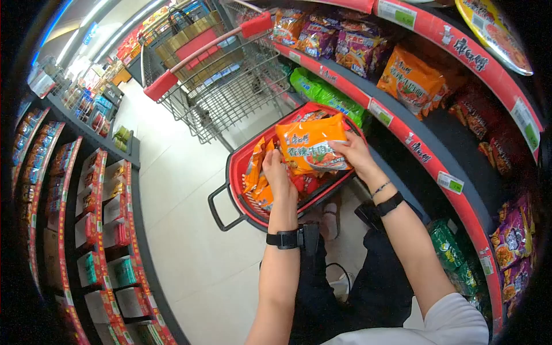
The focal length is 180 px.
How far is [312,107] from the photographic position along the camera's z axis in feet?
1.95

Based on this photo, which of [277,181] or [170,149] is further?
[170,149]

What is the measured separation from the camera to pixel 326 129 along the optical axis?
1.249 ft

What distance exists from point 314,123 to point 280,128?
0.09 metres

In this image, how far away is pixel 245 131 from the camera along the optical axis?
42.94 inches

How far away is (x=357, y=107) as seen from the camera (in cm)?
56.4

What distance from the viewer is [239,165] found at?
2.059 ft

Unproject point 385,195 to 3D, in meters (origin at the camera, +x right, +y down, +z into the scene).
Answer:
(0.203, 0.045, 0.303)

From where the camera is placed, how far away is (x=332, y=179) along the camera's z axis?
57.8 centimetres

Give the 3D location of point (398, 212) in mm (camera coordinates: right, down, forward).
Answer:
(220, 76, 276)

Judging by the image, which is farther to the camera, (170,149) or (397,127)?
(170,149)

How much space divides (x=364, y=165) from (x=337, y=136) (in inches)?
3.72

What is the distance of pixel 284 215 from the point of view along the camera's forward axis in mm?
332

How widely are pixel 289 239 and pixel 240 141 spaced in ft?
2.82

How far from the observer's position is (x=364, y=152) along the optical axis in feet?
1.12

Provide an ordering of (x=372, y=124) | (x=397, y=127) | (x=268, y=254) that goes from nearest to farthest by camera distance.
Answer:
1. (x=268, y=254)
2. (x=397, y=127)
3. (x=372, y=124)

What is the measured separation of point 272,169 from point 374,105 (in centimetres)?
34.0

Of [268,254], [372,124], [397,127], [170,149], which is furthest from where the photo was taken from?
[170,149]

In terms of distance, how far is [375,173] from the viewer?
319mm

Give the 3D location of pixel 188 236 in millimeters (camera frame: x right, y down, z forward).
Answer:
(-542, 369, 875)

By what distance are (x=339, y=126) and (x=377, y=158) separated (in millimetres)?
416

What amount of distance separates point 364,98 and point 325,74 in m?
0.17
